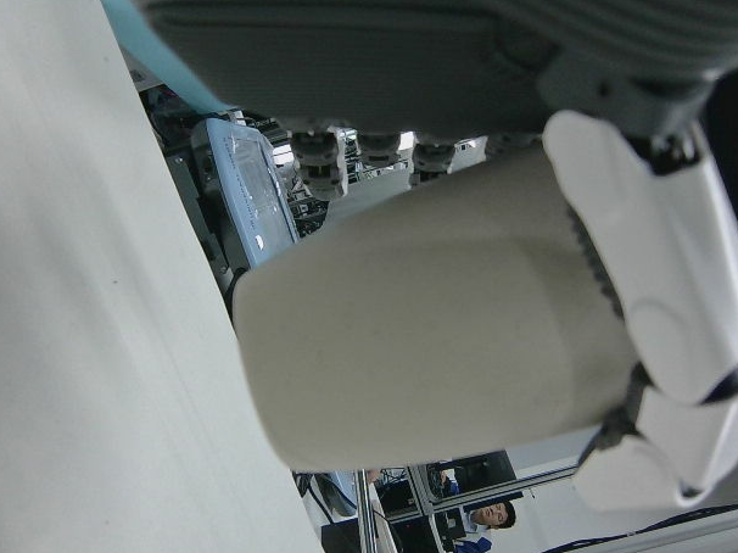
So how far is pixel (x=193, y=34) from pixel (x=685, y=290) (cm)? about 7.4 cm
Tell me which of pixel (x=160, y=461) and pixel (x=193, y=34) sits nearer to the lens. pixel (x=193, y=34)
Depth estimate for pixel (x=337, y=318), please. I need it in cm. about 11.5 cm
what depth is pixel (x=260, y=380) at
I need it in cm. about 12.1 cm
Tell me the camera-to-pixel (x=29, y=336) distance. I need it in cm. about 23.1 cm
